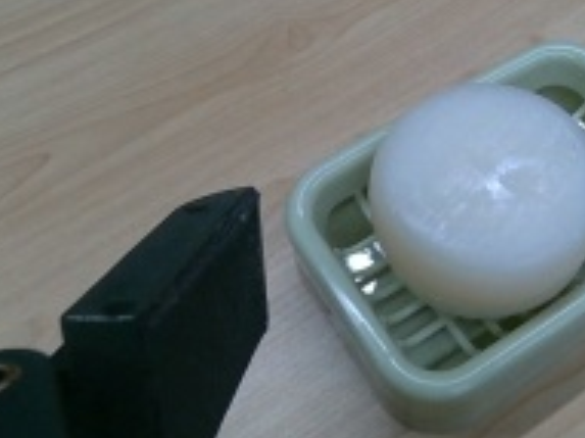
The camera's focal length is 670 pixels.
Camera-to-spot at pixel (274,436) range in cm? -> The spot at pixel (274,436) sits 20.4 cm from the camera.
depth of the white soap @ (488,194)
Measure in cm. -> The distance between the lens and the white soap @ (488,194) is 16.8 cm.
Find the difference in distance from the camera, the spot at pixel (350,117) versus the spot at pixel (571,219). Measure in cm. -> Along the optical axis, the spot at pixel (350,117) lies beyond the spot at pixel (571,219) by 8.9 cm.
State how much farther from the camera the spot at pixel (516,191) is than the spot at pixel (139,393). Measure in cm. -> In this image, the spot at pixel (516,191) is behind the spot at pixel (139,393) by roughly 9.8 cm.
Find the depth of the green soap dish @ (442,387). Measure in cm. -> The camera sees the green soap dish @ (442,387) at a depth of 17.0 cm.
Which is farther away in this picture, the spot at pixel (105,114) or the spot at pixel (26,335)? -> Of the spot at pixel (105,114) and the spot at pixel (26,335), the more distant from the viewpoint is the spot at pixel (105,114).
